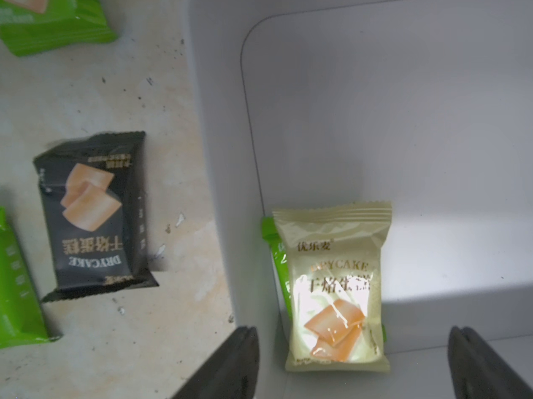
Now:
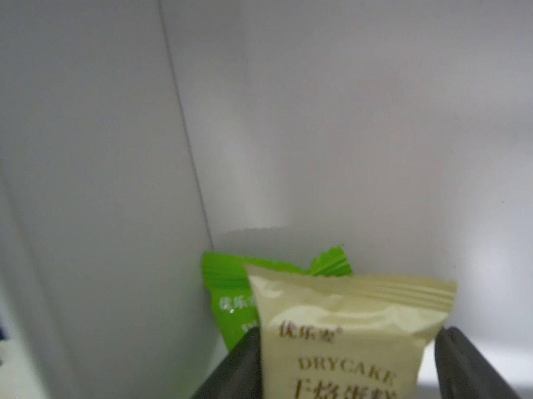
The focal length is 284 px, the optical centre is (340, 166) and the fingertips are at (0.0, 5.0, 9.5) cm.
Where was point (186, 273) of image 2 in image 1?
[253, 236]
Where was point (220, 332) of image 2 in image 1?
[276, 270]
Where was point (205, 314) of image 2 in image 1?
[268, 260]
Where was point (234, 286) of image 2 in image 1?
[277, 237]
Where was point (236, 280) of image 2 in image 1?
[277, 233]
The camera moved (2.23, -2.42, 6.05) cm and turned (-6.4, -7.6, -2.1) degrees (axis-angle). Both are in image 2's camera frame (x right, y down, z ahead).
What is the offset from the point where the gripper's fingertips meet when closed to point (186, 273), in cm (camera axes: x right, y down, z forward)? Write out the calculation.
Match in image 1: (253, 236)
Lens distortion: small
Without the rotation = (253, 236) rotated by (6.4, 7.6, 2.1) degrees = (292, 199)
Shift in x = 292 − 186 = 106 px
Pixels from centre = 292 − 340 = -48 px
Depth = (focal length × move right − pixels from centre × move ahead) / shift = (284 × 2.23 − (-48) × 6.05) / 106 = (633.32 − (-290.4)) / 106 = 923.72 / 106 = 8.7 cm
Right of the camera ≈ -4.7 cm
Down from the camera ≈ 3.1 cm
From the fingertips = (right, down, depth) − fingertips = (-4.7, 3.1, 8.7) − (0.0, 5.0, 9.5) = (-4.7, -1.9, -0.8) cm
Would closing now pinch that exact spot? no
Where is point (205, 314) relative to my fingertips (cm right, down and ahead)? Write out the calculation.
Match in image 1: (268, 260)
Lens distortion: small
Without the rotation = (268, 260) rotated by (6.4, 7.6, 2.1) degrees = (306, 222)
Shift in x = 306 − 205 = 101 px
Pixels from centre = 306 − 340 = -34 px
Depth = (focal length × move right − pixels from centre × move ahead) / shift = (284 × 2.23 − (-34) × 6.05) / 101 = (633.32 − (-205.7)) / 101 = 839.02 / 101 = 8.3 cm
Right of the camera ≈ -4.0 cm
Down from the camera ≈ 4.1 cm
From the fingertips = (right, down, depth) − fingertips = (-4.0, 4.1, 8.3) − (0.0, 5.0, 9.5) = (-4.0, -0.9, -1.2) cm
Would closing now pinch that exact spot? maybe
